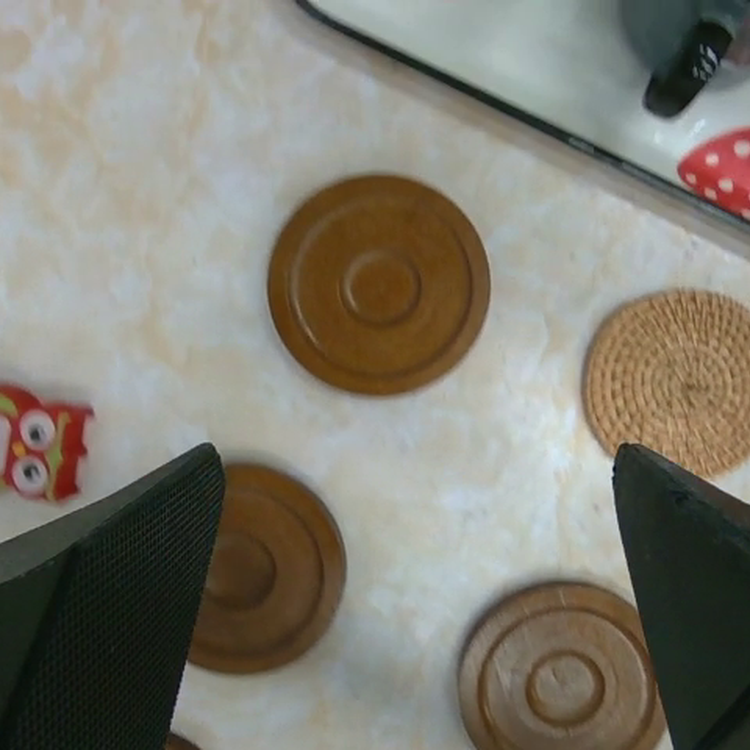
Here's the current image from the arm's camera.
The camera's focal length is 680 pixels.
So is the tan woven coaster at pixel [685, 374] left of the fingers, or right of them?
Right.
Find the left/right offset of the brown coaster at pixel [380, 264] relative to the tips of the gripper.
Left 1.9 centimeters.
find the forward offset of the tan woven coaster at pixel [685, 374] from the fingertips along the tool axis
13.6 centimeters.
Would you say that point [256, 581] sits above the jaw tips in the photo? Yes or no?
No.
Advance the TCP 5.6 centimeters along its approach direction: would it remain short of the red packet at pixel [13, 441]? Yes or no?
Yes.
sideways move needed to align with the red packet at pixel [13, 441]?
Left 20.0 centimeters.
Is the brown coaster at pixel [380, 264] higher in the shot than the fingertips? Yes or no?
Yes.
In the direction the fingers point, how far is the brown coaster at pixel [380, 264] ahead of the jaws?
17.6 centimeters.
